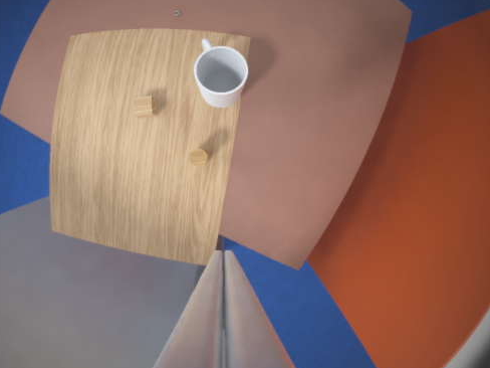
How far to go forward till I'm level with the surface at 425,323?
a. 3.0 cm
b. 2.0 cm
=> a
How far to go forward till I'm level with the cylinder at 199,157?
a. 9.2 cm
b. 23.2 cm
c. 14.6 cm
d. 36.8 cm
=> b
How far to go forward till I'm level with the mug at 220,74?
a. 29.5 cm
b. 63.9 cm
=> a
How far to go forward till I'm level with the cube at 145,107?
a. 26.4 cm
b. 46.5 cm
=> a
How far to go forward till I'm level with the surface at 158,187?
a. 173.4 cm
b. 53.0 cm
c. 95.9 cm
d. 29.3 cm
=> d
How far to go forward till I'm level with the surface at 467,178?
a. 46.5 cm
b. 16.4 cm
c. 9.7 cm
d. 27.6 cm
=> c
